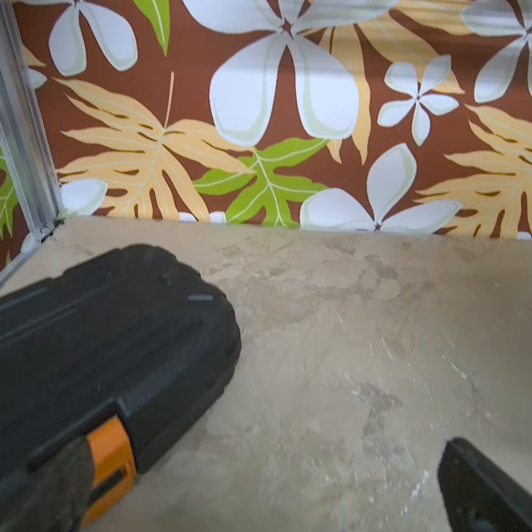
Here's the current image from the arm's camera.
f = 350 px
**Question:** Left of the end effector or right of it, where's the orange latch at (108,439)?
Options: left | right
**Answer:** left

**Question:** How far should the end effector advance along its axis to be level with the orange latch?
Options: 3.8 centimeters | 5.8 centimeters
**Answer:** 5.8 centimeters

